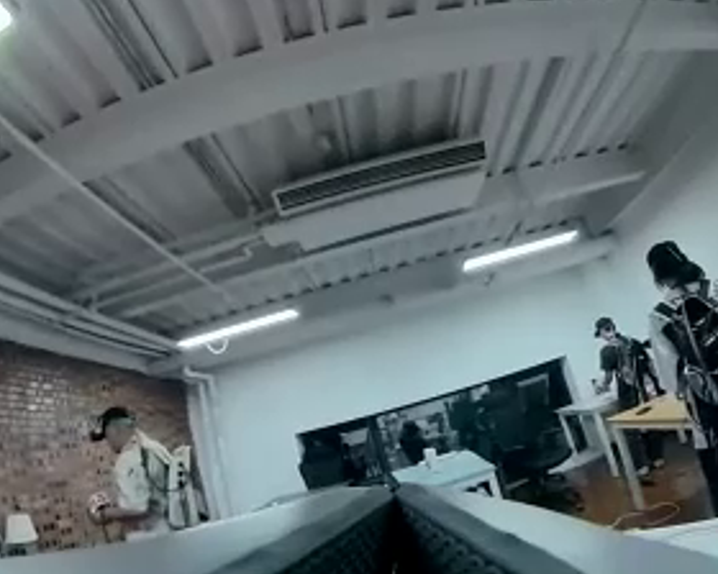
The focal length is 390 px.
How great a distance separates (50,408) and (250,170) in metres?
2.636

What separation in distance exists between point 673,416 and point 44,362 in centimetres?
473.2

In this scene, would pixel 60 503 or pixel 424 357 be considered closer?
pixel 60 503

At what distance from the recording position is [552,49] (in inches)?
68.40

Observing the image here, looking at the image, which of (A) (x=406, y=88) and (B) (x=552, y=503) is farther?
(B) (x=552, y=503)

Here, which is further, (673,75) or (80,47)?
(673,75)

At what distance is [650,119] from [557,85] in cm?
135.7

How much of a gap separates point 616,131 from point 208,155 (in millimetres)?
3363

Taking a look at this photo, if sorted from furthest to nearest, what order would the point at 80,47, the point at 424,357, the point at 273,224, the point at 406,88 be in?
the point at 424,357 > the point at 273,224 > the point at 406,88 > the point at 80,47

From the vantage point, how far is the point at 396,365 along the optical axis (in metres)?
4.217

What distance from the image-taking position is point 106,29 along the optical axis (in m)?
1.411

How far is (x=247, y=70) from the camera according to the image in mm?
1745

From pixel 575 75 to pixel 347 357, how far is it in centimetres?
345.1

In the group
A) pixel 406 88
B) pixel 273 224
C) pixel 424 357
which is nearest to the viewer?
pixel 406 88

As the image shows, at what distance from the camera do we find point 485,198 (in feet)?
10.604

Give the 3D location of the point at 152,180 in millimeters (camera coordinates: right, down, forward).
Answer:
(-1349, -693, 2379)

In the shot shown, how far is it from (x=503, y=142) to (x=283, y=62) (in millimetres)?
1888

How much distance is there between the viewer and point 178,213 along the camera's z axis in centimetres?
278.1

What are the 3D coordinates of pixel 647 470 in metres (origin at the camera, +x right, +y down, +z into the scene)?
(2.532, 1.633, 2.690)

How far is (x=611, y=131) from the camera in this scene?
2929mm

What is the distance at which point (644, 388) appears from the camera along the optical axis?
2497mm

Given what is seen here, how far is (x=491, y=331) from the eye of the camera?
13.717 ft

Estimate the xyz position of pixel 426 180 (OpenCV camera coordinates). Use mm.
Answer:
(452, -726, 2558)
